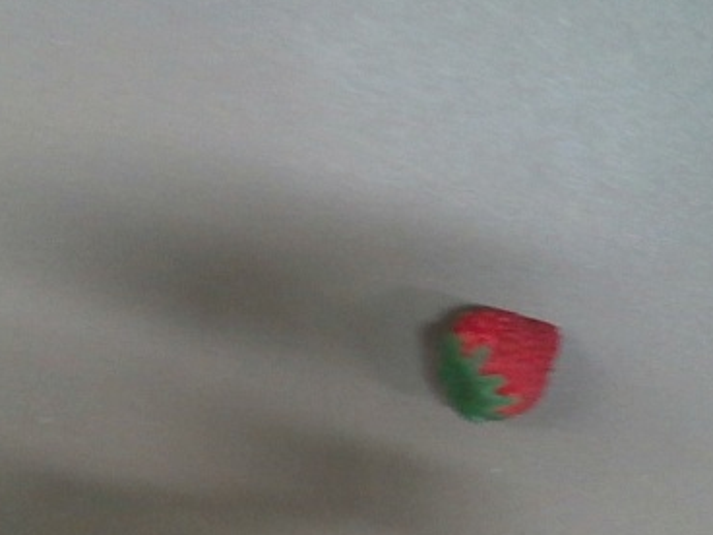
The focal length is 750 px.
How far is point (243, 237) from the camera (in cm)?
22.6
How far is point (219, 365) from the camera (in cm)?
23.8
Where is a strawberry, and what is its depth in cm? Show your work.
Pixel: (496, 353)
Opposite edges: (476, 421), (507, 313)
Apparent span = sqrt((507 - 476)^2 + (421 - 313)^2) = 112 px
Real span: about 3.2 cm
Depth = focal length * real span / apparent span = 750 * 3.2 / 112 = 21.4 cm
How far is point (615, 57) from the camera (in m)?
0.200
